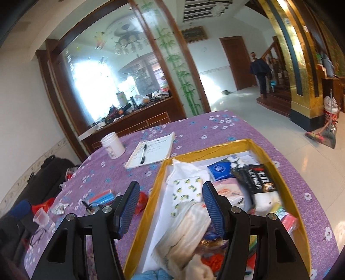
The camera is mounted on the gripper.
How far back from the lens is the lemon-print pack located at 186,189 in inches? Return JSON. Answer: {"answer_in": 8.7}
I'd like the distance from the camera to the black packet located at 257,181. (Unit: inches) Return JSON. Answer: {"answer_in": 6.5}
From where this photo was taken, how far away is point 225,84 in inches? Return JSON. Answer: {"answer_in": 153.7}
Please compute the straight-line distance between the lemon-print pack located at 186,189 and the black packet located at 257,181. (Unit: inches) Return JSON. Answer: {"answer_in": 4.7}
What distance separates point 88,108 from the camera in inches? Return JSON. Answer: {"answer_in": 55.2}
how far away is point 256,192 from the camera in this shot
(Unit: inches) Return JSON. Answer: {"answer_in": 5.9}
